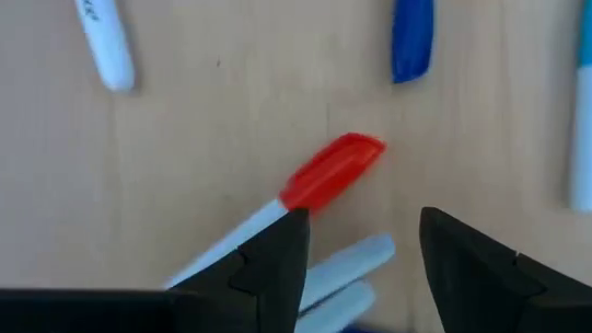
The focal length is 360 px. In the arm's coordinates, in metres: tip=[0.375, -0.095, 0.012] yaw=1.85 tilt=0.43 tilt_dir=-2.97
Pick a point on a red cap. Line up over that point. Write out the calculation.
Red cap: pixel (322, 180)
Spot straight below the gripper: (360, 221)
Offset right in the image ≈ -0.014 m
Offset up in the image ≈ 0.014 m
Image right, in the arm's axes = (cos(yaw), sin(yaw)) = (cos(1.85), sin(1.85)) = (-0.276, 0.961)
Image up, in the arm's axes = (-sin(yaw), cos(yaw)) = (-0.961, -0.276)
Move = offset right × image right + offset up × image up = -0.014 × (-0.276, 0.961) + 0.014 × (-0.961, -0.276) = (-0.010, -0.017) m
Target = tip + move = (0.375, -0.095) + (-0.010, -0.017) = (0.365, -0.112) m
Length of the move = √((-0.010)² + (-0.017)²) = 0.01972 m
Lined up before the move (within 0.02 m)? 0.01972 < 0.02, so yes
